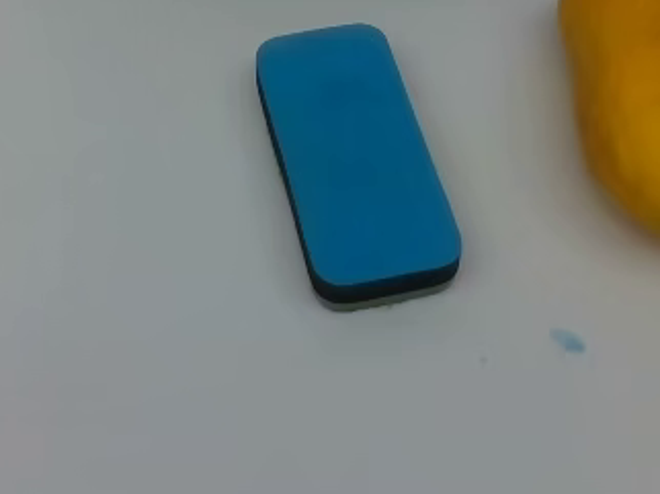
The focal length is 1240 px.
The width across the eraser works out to 0.05 meters.
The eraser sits 0.42 meters from the camera.
